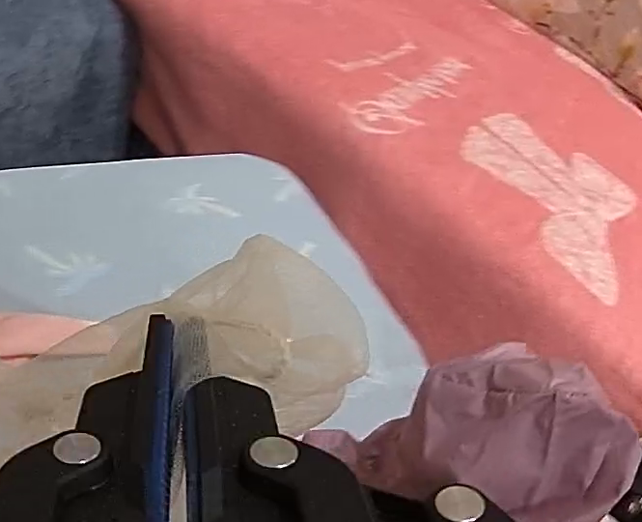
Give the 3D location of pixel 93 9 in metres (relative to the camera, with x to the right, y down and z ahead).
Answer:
(-0.250, -0.283, 0.589)

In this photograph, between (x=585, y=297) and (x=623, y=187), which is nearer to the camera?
(x=585, y=297)

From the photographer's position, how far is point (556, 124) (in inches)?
28.70

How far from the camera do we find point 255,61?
21.88 inches

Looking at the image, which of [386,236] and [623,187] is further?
[623,187]

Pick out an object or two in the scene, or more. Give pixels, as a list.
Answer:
- sheer bag (268, 324)

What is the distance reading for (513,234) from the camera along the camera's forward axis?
512 mm

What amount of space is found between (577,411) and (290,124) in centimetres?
45.2

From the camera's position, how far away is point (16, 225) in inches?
13.82

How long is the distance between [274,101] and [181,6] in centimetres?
15.6

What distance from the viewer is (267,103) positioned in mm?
559

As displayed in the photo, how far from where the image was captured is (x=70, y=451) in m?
0.07

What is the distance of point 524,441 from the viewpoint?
5.85 inches

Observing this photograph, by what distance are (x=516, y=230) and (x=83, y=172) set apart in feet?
1.21

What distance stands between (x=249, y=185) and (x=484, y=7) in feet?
2.36

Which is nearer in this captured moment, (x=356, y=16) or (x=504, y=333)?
(x=504, y=333)

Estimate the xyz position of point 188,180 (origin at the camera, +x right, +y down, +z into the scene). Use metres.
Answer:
(-0.102, -0.063, 0.451)

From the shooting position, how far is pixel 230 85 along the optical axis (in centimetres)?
57.4
